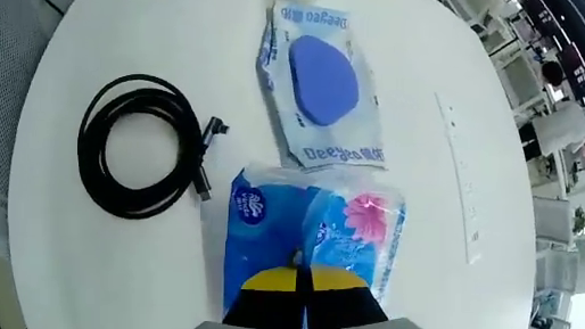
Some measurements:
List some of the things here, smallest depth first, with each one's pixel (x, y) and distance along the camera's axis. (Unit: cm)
- coiled black cable: [169, 104], 17.0 cm
- white wet wipes pack: [319, 81], 24.0 cm
- white ruler: [458, 138], 35.7 cm

